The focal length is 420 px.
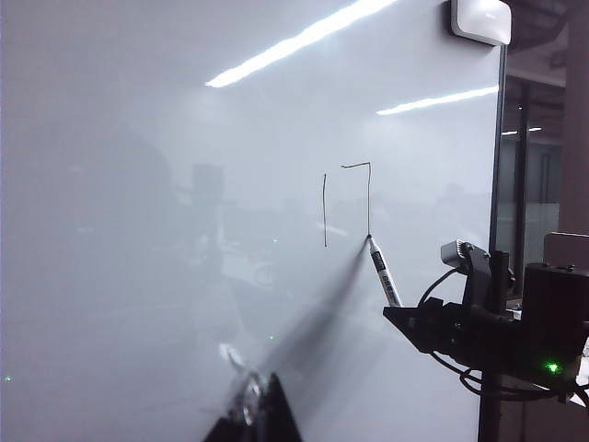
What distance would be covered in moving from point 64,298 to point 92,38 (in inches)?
10.37

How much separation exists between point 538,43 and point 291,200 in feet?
9.343

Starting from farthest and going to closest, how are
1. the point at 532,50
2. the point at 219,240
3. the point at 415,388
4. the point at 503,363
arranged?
the point at 532,50 → the point at 415,388 → the point at 219,240 → the point at 503,363

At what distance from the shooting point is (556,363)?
1.177ft

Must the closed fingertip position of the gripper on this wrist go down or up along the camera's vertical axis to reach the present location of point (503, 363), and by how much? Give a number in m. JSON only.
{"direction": "down", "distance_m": 0.095}

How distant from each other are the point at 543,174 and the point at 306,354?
10.164 ft

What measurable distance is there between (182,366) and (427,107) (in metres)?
0.512

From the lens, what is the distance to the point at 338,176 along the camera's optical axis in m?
0.586

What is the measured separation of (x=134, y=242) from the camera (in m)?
0.456

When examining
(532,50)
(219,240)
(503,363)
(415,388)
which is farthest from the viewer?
(532,50)

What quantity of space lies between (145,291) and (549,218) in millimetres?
3258

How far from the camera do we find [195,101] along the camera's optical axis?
1.557 feet

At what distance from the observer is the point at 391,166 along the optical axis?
630 millimetres

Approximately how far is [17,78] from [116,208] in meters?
0.148

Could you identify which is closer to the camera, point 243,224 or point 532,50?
point 243,224

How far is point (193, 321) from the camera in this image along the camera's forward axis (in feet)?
1.630

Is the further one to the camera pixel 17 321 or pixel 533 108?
pixel 533 108

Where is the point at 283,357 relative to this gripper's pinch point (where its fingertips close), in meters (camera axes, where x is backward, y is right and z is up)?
(-0.471, -0.016, -0.146)

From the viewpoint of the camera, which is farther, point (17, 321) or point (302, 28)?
point (302, 28)

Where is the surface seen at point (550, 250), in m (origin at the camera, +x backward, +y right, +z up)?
(-1.757, 1.039, -0.121)

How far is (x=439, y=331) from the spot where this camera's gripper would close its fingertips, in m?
0.386

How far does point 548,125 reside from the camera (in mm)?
2901

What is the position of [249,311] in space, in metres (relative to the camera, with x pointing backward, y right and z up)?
(-0.535, -0.067, -0.115)

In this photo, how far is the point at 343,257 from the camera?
60.3 centimetres

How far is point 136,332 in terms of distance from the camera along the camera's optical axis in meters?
0.464

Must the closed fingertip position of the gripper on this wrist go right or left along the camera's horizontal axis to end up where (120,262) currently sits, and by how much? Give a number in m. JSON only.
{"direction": "left", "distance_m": 0.186}

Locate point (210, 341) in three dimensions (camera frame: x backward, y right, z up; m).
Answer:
(-0.510, -0.112, -0.145)
